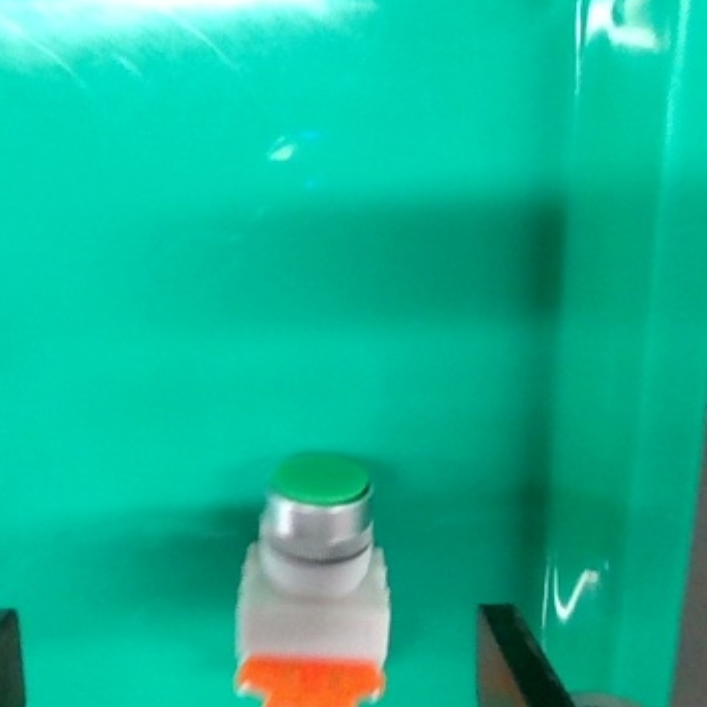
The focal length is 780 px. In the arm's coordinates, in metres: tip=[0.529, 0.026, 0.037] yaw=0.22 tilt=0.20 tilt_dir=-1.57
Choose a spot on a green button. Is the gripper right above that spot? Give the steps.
Green button: pixel (310, 477)
Going straight down, the gripper lands at: (262, 596)
Offset right in the picture: about 0.012 m
Offset up in the picture: about 0.026 m
Picture right, in the arm's axes = (cos(yaw), sin(yaw)) = (cos(0.22), sin(0.22)) = (0.976, 0.218)
Picture up, in the arm's axes = (-sin(yaw), cos(yaw)) = (-0.218, 0.976)
Move = offset right * picture right + offset up * picture up = 0.012 * (0.976, 0.218) + 0.026 * (-0.218, 0.976) = (0.006, 0.028) m
Target = tip + move = (0.529, 0.026) + (0.006, 0.028) = (0.535, 0.054) m
Length of the move = sqrt(0.006^2 + 0.028^2) = 0.029 m
Lined up (within 0.02 m)? 0.029 >= 0.02, so no
